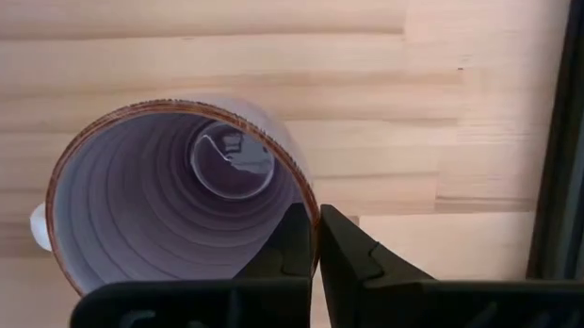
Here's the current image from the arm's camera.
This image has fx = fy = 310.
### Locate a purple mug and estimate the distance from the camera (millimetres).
column 174, row 204, 142mm

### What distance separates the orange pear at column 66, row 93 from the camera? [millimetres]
Not found

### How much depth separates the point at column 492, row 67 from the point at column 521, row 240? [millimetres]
27mm

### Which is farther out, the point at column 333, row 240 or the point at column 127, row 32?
The point at column 127, row 32

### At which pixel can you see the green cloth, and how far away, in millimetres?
Green cloth not visible

